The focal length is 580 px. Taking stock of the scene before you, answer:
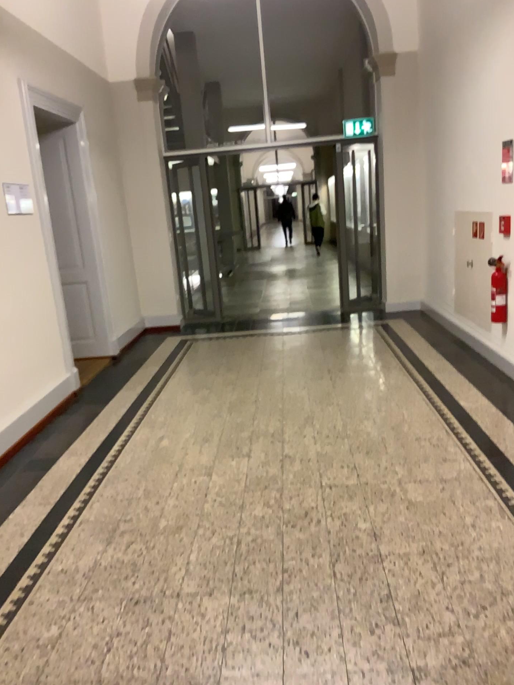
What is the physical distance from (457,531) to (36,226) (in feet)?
11.4

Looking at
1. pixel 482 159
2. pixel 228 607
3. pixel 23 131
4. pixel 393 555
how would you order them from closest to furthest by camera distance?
pixel 228 607, pixel 393 555, pixel 23 131, pixel 482 159

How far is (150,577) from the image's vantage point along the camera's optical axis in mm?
2379

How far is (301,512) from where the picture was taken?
9.09 ft

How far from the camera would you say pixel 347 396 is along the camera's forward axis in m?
4.38

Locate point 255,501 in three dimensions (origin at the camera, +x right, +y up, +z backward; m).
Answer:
(-0.01, -0.80, -2.92)

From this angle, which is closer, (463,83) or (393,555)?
(393,555)

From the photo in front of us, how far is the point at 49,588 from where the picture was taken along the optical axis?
2367 millimetres

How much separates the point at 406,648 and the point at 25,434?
302cm

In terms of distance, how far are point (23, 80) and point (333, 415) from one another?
339cm

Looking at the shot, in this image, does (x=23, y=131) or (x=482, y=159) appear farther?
(x=482, y=159)

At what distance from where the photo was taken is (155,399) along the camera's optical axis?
182 inches

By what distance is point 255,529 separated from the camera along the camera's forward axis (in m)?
2.68

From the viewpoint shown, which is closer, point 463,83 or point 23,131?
point 23,131

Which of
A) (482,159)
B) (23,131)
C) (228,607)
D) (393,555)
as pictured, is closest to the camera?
(228,607)

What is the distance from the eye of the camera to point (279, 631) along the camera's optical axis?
6.60ft

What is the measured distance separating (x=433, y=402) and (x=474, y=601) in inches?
85.4

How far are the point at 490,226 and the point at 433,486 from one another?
275 centimetres

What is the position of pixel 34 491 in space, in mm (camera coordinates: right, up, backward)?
(-1228, -819, -3202)

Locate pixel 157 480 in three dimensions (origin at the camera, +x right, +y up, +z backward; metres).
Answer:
(-0.55, -0.77, -3.23)

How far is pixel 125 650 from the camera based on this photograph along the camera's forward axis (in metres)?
1.98

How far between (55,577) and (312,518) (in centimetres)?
115

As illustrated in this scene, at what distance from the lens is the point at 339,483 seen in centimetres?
301
